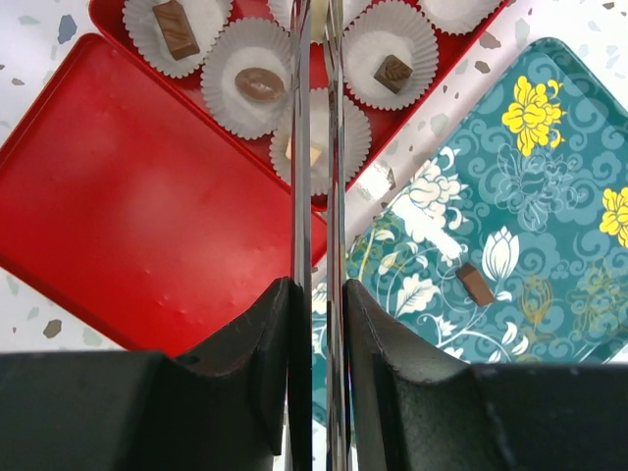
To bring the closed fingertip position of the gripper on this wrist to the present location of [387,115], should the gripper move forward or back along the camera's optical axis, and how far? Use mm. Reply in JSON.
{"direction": "forward", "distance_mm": 152}

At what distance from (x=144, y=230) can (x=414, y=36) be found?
0.27m

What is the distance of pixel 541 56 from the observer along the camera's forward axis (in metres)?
0.31

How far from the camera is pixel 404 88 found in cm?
30.2

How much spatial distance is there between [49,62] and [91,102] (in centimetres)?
4.0

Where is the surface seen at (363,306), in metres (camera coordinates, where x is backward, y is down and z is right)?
(-0.110, 0.019, 0.012)

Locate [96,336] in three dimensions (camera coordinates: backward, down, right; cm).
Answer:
(-34.2, 8.5, -20.1)

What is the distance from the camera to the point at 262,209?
32.8 cm

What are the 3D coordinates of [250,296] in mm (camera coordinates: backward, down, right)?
(-342, 49, -63)

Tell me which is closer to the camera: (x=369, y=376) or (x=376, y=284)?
(x=369, y=376)

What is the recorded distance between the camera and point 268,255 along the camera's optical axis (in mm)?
336

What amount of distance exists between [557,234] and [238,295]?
0.29 m

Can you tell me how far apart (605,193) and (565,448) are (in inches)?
15.58

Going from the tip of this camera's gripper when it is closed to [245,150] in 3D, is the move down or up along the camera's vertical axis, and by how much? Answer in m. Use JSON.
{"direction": "up", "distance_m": 0.092}

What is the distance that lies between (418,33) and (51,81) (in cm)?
28.1

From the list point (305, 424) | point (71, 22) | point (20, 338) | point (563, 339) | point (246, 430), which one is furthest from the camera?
point (563, 339)

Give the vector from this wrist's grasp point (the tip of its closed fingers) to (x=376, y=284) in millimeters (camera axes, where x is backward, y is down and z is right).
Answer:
(-196, 20, 50)

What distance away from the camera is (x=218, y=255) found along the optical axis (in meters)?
0.33

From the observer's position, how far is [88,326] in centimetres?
33.9

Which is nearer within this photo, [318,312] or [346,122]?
[346,122]

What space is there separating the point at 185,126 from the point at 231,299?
0.15m

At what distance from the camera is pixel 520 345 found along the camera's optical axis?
368 mm

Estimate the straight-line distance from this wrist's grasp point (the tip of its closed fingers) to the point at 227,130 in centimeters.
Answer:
18.7

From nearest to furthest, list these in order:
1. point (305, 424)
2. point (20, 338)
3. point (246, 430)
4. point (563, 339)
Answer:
point (246, 430) < point (305, 424) < point (20, 338) < point (563, 339)

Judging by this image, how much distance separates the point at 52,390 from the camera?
32mm

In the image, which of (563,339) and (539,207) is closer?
(539,207)

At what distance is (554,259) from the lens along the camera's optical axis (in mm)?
351
